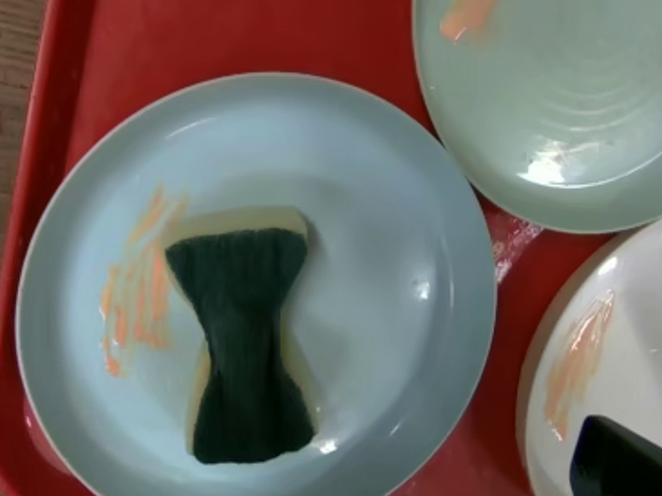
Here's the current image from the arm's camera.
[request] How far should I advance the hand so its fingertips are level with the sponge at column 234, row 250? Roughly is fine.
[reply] 0.12 m
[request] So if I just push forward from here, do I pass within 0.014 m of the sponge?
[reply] no
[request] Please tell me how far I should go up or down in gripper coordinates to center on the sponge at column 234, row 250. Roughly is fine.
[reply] down 0.02 m
